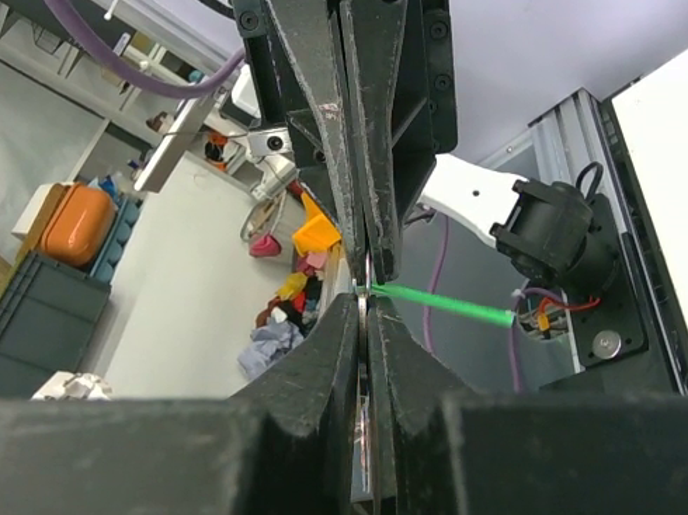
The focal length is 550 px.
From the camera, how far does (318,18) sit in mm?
155

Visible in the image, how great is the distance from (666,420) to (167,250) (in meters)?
2.891

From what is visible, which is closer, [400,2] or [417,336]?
[400,2]

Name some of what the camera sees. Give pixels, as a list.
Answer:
- tag (447, 302)

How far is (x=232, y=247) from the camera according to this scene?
3041 millimetres

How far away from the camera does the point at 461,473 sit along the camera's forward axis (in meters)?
0.035

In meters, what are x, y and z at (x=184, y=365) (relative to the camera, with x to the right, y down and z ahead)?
(-0.709, 0.481, 2.528)

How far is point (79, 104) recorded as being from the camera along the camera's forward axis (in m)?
3.202

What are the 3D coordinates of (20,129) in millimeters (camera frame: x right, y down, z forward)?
(-1676, -665, 2911)

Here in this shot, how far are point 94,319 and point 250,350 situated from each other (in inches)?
27.55

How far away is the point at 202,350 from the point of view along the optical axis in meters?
2.625

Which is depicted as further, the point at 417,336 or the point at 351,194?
the point at 417,336

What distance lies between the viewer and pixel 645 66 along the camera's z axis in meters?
0.683

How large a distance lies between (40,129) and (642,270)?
318.0cm

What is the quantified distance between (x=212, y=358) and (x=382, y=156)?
261.4 centimetres

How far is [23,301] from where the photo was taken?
2126 millimetres

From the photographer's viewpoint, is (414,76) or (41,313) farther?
(41,313)

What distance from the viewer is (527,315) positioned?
0.621 meters
